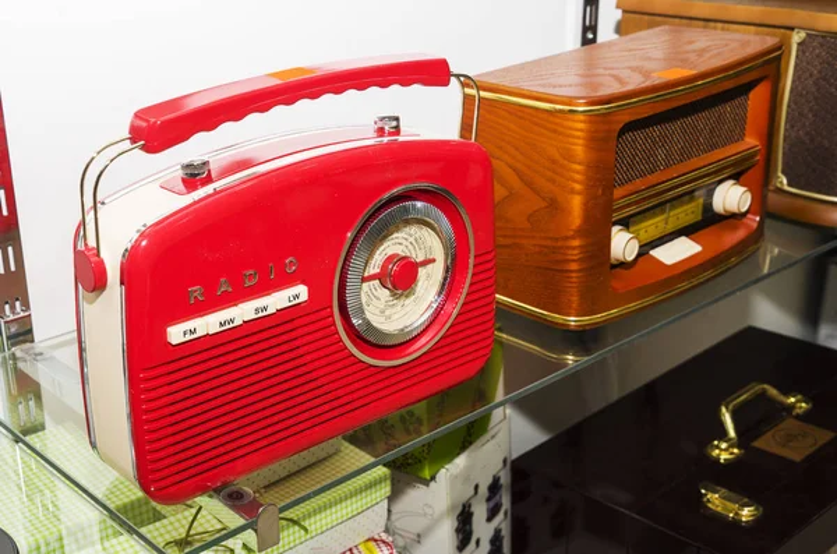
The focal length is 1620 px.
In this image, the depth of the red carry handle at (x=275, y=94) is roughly 103.8 centimetres.
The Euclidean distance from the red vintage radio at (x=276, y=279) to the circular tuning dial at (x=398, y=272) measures 10.6 centimetres.
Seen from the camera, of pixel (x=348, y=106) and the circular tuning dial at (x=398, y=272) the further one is pixel (x=348, y=106).
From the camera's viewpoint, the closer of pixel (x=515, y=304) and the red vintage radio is the red vintage radio.
